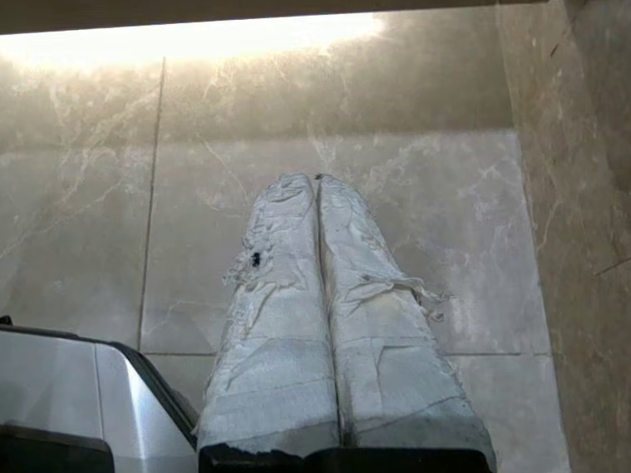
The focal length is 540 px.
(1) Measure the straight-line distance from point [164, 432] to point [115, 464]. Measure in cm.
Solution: 5 cm
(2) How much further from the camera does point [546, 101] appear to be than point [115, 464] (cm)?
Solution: 26 cm
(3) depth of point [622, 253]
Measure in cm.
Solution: 55 cm
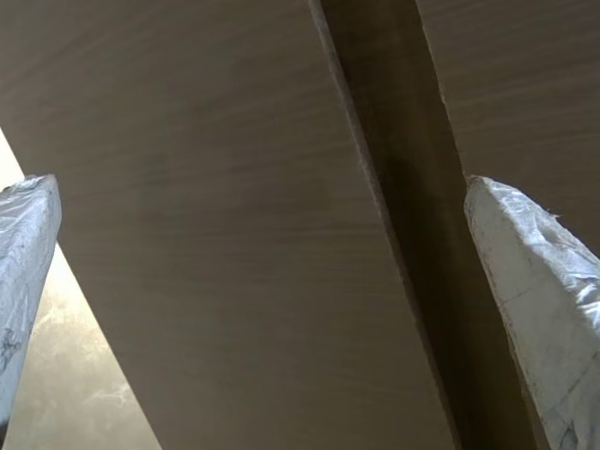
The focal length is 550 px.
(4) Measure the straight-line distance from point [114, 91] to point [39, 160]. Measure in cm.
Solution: 9 cm
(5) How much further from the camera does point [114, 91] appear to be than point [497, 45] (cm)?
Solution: 9 cm
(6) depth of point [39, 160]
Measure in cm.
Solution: 28 cm
